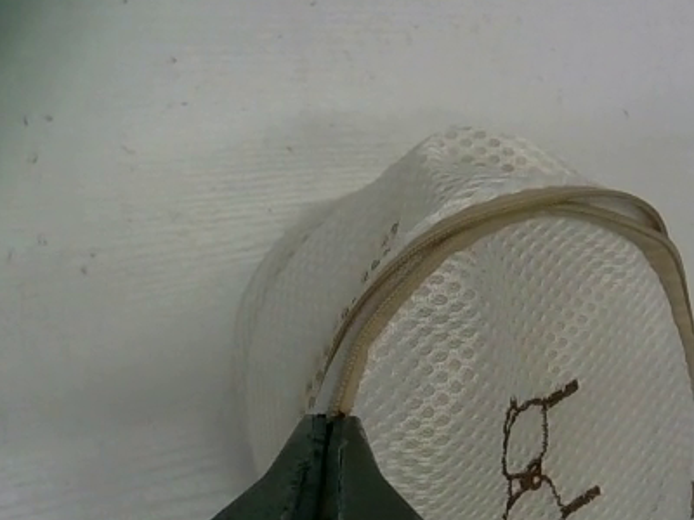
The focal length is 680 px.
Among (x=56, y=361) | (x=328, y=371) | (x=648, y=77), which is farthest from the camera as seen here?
(x=648, y=77)

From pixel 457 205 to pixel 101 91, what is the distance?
162mm

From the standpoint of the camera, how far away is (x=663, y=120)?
344mm

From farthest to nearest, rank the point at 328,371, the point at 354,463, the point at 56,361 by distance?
the point at 56,361
the point at 328,371
the point at 354,463

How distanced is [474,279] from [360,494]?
0.093 m

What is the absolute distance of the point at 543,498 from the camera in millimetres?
192

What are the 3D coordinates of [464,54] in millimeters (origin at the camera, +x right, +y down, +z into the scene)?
(54, -94, 315)

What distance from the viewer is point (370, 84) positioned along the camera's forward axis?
0.301 metres

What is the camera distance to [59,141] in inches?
10.41

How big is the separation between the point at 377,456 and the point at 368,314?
0.036m

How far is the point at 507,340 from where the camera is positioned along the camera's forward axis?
7.20 inches

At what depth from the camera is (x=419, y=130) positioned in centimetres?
30.6

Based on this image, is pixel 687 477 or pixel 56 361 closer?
pixel 687 477

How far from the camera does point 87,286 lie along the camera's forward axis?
263mm

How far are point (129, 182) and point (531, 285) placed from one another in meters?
0.164

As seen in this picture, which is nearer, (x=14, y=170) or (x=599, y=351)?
(x=599, y=351)

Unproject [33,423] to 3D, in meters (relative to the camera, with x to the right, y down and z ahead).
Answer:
(-0.117, 0.062, 0.254)

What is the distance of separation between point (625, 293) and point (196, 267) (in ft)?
0.531

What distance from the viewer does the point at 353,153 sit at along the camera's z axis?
0.296 m

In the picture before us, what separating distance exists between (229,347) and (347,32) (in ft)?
0.473

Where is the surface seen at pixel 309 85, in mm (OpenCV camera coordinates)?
(-15, -73, 293)

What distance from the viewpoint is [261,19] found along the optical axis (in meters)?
0.289
